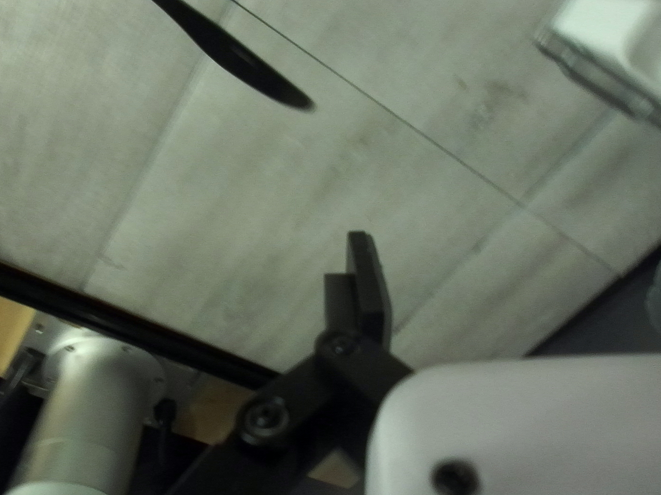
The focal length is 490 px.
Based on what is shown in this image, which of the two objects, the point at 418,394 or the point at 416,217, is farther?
the point at 416,217

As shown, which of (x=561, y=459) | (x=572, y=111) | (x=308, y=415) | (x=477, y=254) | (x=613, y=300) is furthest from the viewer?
(x=613, y=300)

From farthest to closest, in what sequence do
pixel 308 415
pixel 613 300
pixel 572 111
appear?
pixel 613 300, pixel 572 111, pixel 308 415

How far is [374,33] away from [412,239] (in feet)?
0.637

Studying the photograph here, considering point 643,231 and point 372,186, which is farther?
point 643,231

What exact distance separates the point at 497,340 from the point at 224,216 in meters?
0.342

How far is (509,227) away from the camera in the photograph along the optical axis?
485 mm

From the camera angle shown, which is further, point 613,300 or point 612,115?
point 613,300

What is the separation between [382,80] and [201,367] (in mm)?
340

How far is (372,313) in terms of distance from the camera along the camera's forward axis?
0.374ft

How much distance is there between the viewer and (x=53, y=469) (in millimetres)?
389

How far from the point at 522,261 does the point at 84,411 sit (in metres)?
0.440

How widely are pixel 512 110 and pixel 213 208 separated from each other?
269 mm

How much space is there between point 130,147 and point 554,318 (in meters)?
0.473

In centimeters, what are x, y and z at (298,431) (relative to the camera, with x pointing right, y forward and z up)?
(-0.6, 9.9, -3.7)

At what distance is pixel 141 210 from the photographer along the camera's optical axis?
1.415 ft

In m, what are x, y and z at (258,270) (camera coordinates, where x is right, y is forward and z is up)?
(-0.070, 0.482, -0.023)

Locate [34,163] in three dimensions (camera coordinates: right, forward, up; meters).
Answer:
(-0.243, 0.398, 0.069)

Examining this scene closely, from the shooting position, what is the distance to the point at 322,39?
1.215 ft

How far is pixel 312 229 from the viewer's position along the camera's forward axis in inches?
18.18

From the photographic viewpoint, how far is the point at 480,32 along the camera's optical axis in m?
0.381

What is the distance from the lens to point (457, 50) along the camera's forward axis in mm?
386

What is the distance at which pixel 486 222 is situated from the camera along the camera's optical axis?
0.479 meters
